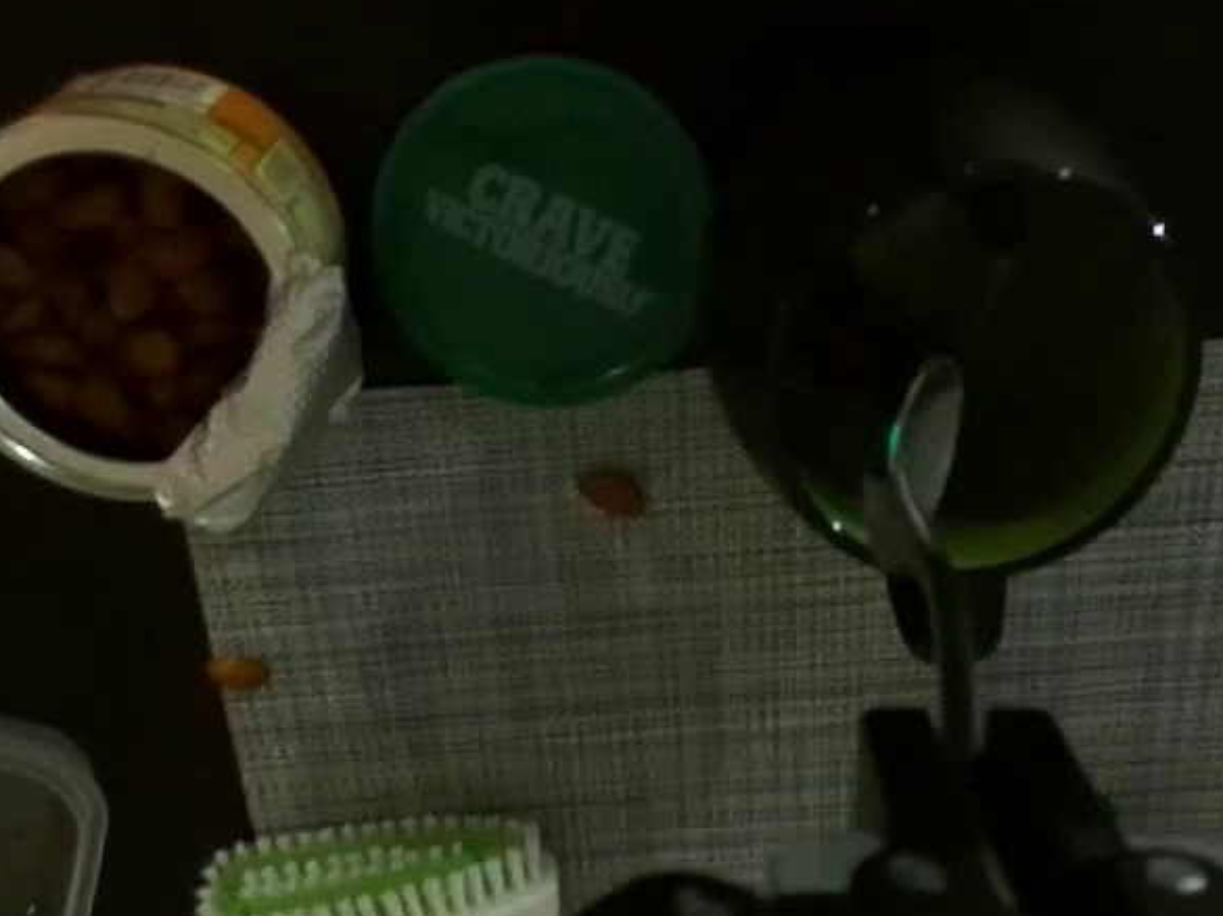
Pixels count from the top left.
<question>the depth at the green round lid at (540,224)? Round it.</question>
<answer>38 cm, roughly.</answer>
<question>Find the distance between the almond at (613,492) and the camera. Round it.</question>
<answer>I'd say 42 cm.</answer>
